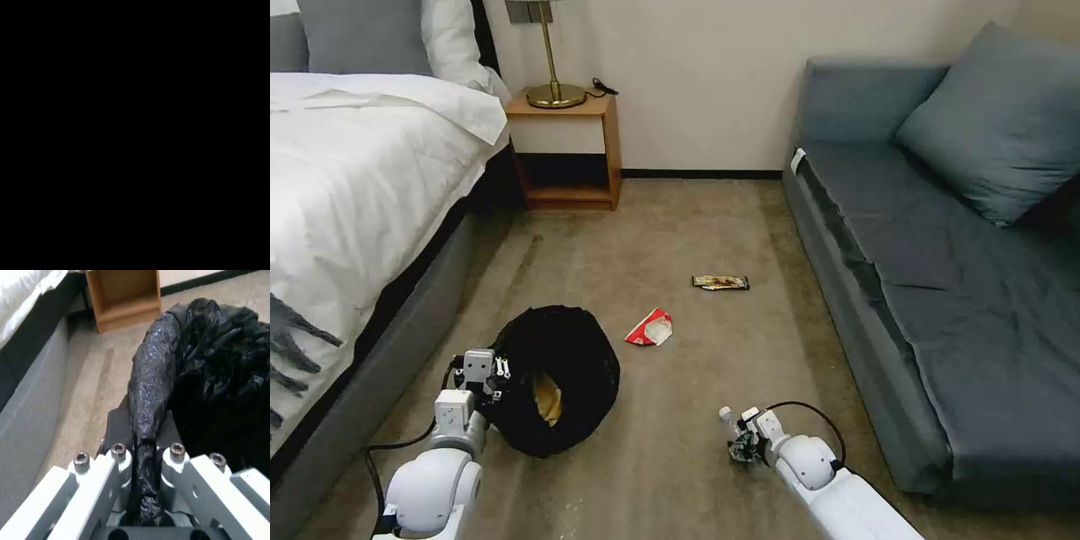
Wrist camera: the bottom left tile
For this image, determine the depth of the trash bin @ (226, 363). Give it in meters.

0.179

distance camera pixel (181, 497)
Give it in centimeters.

8.8

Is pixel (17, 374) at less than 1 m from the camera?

Yes.

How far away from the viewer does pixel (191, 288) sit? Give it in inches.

51.3

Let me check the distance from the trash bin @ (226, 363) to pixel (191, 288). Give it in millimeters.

1301

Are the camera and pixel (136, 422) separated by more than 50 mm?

Yes.

